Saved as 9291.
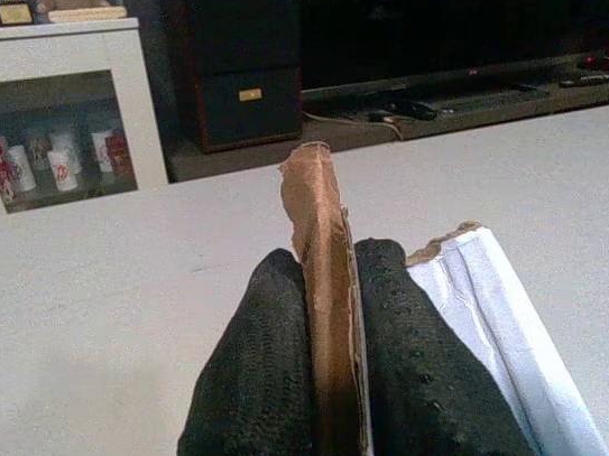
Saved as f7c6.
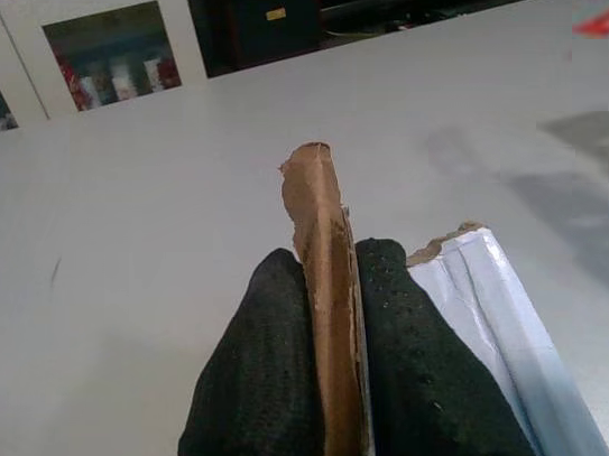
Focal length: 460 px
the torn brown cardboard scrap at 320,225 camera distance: 7.9 centimetres.
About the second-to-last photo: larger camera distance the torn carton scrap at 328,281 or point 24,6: Point 24,6.
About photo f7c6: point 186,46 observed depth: 101.2 centimetres.
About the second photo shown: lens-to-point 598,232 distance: 23.1 centimetres.
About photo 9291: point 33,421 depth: 21.9 centimetres.
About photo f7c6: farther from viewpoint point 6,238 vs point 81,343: Point 6,238.
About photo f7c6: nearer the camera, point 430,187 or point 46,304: Point 46,304.
